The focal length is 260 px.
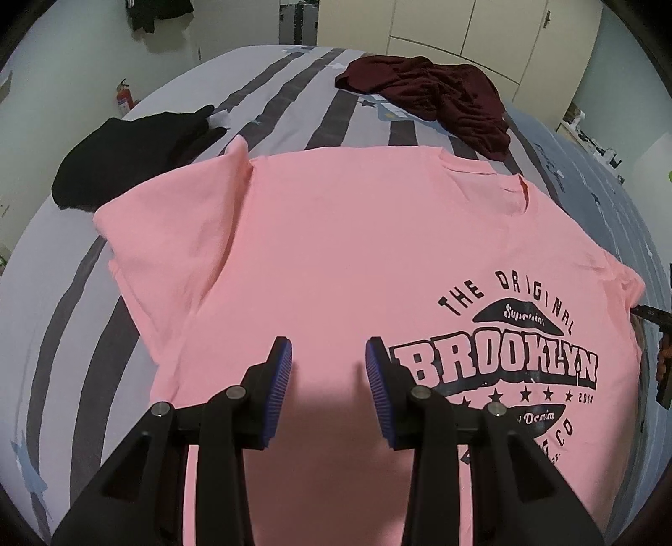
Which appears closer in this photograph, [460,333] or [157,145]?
[460,333]

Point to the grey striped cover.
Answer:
(63,315)

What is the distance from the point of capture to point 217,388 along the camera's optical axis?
146 mm

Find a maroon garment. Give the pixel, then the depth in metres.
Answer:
(441, 97), 0.323 metres

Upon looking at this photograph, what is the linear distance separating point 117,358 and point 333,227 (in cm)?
21.3

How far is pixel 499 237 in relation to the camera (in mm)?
224

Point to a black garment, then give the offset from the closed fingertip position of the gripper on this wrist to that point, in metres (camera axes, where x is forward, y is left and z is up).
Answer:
(125, 159), offset (0.086, 0.245, 0.174)

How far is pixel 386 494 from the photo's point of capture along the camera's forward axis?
0.385 feet

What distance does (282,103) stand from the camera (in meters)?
0.348

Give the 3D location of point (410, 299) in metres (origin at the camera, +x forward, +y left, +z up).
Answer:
(0.185, -0.060, -0.018)

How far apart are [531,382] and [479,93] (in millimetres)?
495

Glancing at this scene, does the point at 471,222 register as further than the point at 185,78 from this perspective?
No

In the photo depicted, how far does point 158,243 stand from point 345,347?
0.551 ft

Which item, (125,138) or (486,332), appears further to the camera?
(125,138)

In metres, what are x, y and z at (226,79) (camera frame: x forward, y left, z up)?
(0.430, 0.233, 0.445)

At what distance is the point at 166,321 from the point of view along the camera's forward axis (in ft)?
0.540

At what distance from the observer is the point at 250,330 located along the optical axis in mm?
168

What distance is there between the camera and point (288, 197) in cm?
23.0

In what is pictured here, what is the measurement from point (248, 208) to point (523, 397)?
28.9cm

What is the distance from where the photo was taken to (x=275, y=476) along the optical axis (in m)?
0.122

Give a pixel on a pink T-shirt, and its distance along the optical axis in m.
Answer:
(336, 231), 0.213 m
